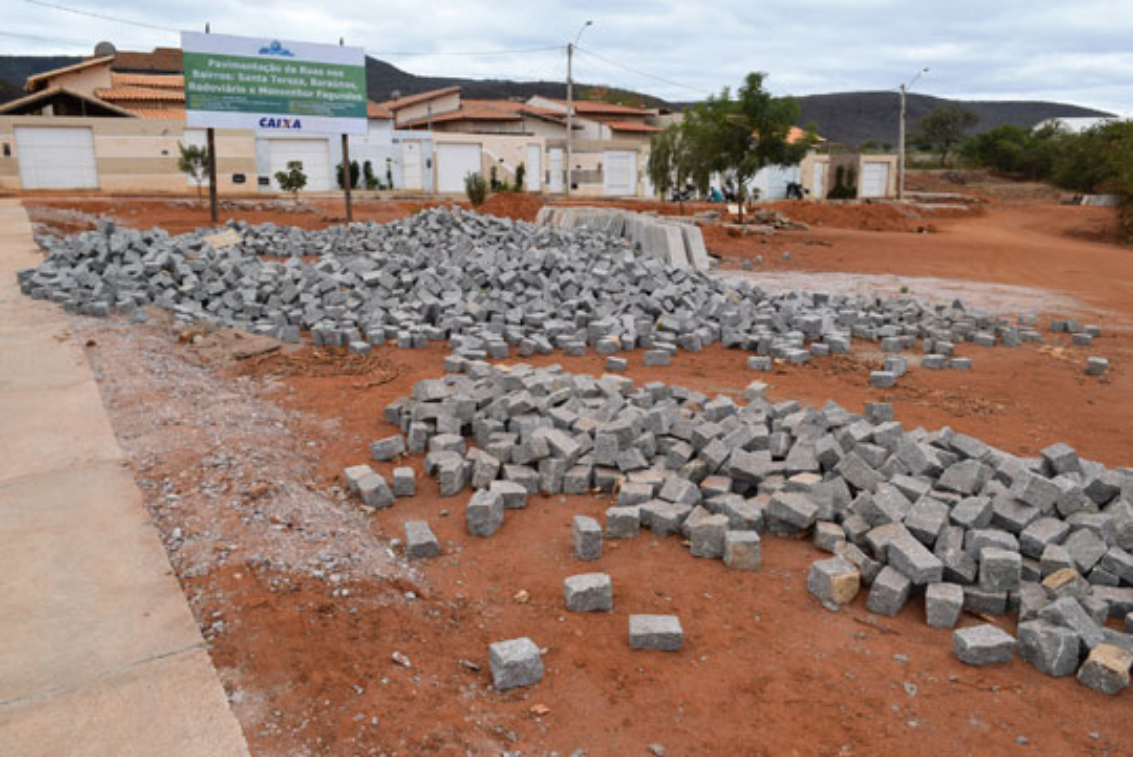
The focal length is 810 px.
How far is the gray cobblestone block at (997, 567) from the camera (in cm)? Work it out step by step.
Edges: (1000, 548), (1000, 592)
Physical size: about 21.2 cm
Size in the image = 592 - 548 = 44 px
Depth = focal length * physical size / size in the image = 810 * 21.2 / 44 = 390.3 cm
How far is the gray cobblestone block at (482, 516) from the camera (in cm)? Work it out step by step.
Edges: (484, 489), (484, 537)
Physical size: about 28.1 cm
Size in the image = 537 - 489 = 48 px
Depth = focal length * physical size / size in the image = 810 * 28.1 / 48 = 474.2 cm
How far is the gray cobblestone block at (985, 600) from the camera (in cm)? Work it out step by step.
Edges: (964, 597), (1007, 605)
Physical size: about 21.4 cm
Size in the image = sqrt((1007 - 964)^2 + (605 - 597)^2) = 44 px
Depth = focal length * physical size / size in the image = 810 * 21.4 / 44 = 394.0 cm
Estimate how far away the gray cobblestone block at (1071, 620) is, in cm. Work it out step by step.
Edges: (1052, 601), (1096, 645)
Physical size: about 27.7 cm
Size in the image = sqrt((1096 - 1052)^2 + (645 - 601)^2) = 62 px
Depth = focal length * physical size / size in the image = 810 * 27.7 / 62 = 361.9 cm
